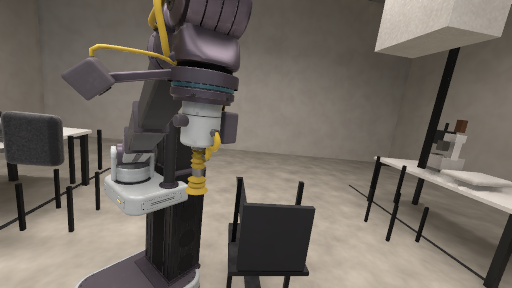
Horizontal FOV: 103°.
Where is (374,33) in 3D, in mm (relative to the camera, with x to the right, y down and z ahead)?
(3283, -3061, 5669)

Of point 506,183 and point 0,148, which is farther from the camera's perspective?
point 506,183

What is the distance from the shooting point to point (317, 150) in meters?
6.160

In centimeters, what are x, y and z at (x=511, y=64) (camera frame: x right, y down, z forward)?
(475.6, -148.0, 380.9)

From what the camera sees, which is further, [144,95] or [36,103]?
[36,103]

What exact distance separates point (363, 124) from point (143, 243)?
6.258 meters

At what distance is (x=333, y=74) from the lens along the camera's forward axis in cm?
575.9

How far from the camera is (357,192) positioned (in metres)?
3.665

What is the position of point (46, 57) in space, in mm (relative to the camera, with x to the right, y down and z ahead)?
(-4964, -2049, 4848)

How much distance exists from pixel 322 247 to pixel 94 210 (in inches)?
95.35

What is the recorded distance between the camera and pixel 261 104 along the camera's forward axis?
5.682 meters

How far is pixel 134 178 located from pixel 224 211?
1671mm

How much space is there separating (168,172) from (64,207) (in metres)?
2.104

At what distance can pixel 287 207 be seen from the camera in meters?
1.000

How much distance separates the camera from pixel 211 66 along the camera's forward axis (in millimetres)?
182

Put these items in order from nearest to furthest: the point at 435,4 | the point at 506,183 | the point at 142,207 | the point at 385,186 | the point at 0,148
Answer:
the point at 142,207 < the point at 0,148 < the point at 435,4 < the point at 506,183 < the point at 385,186

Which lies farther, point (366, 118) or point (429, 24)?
point (366, 118)

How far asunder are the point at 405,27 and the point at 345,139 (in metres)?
4.344

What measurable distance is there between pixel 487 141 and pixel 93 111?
347.51 inches

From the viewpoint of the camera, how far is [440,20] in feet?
5.860

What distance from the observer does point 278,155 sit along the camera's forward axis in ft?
18.916

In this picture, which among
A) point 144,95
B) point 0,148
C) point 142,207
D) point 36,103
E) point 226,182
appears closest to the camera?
point 144,95

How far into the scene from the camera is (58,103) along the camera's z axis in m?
5.072
